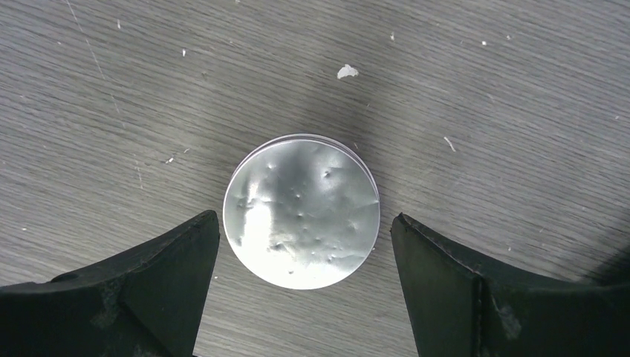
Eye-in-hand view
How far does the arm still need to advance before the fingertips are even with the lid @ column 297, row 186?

Approx. 2.2 cm.

